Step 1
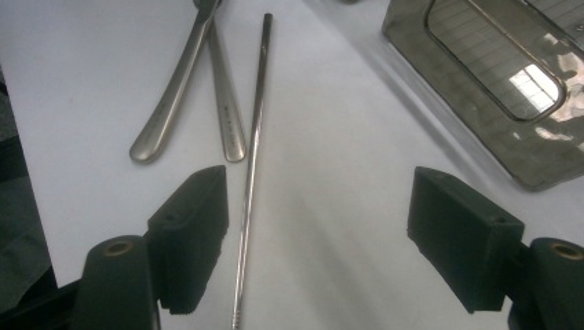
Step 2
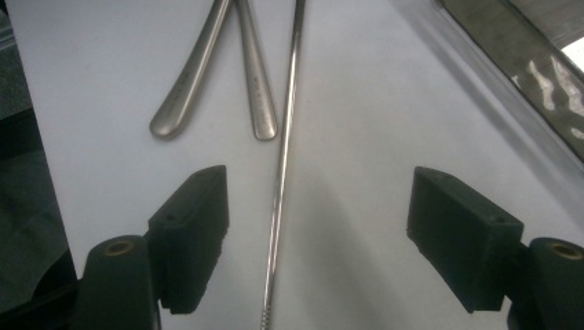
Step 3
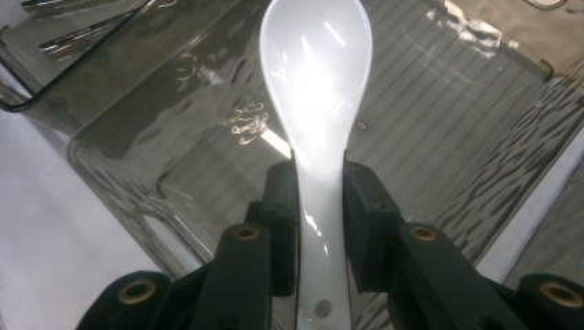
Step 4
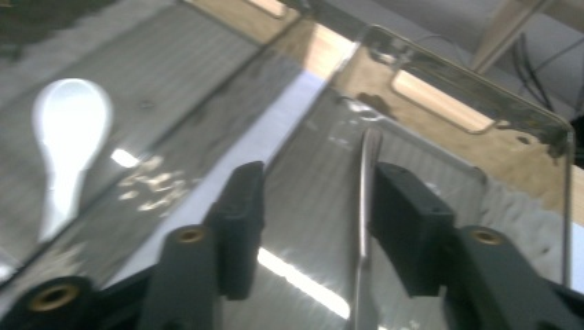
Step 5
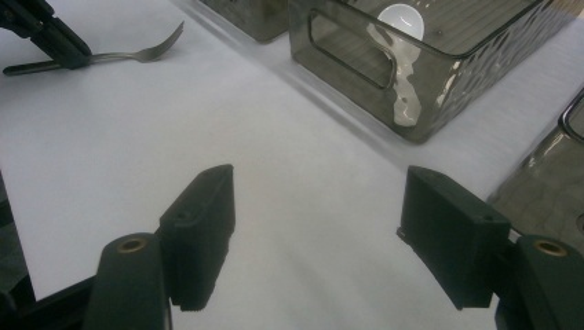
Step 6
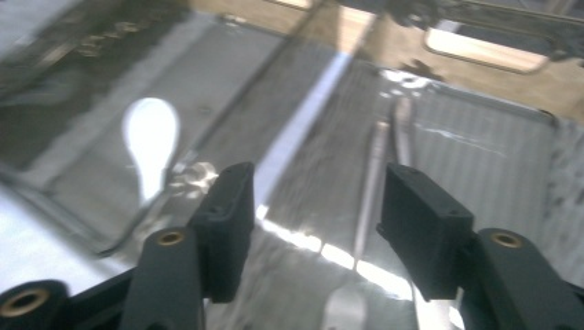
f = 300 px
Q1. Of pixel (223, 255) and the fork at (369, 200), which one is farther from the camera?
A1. fork at (369, 200)

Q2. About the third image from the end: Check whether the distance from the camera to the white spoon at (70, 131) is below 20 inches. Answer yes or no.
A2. Yes.

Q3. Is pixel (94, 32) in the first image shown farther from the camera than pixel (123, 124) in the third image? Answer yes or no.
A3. Yes.

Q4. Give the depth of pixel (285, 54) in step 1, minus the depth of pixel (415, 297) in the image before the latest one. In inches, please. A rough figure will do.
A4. 2

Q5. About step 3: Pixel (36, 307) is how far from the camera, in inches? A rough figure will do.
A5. 7

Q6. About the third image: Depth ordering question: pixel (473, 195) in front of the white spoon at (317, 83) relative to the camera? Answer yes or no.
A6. No.

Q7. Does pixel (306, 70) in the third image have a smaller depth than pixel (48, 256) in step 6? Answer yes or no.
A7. Yes.

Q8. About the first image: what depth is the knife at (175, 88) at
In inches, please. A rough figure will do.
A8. 8

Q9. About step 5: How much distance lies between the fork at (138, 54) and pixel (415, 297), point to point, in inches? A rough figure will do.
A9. 13

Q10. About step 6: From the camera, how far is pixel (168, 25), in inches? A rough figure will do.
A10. 12

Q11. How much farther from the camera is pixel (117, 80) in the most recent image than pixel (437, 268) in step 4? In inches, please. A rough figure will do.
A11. 8

